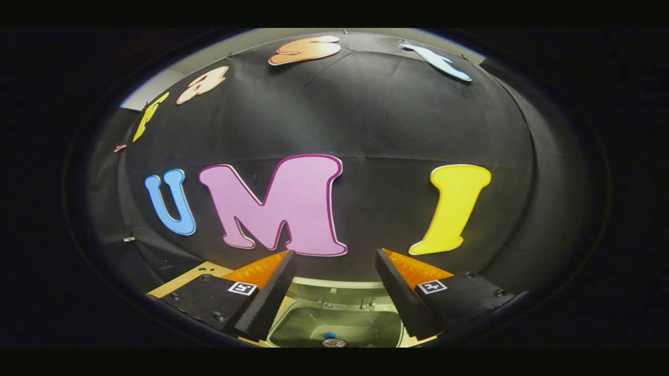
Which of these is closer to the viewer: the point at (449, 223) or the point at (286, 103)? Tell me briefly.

It's the point at (286, 103).

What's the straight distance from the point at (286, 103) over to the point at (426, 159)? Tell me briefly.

Around 0.299 m, point to point.

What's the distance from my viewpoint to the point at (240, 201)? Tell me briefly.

I'd estimate 0.322 m.

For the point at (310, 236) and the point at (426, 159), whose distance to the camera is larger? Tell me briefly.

The point at (310, 236) is deeper.

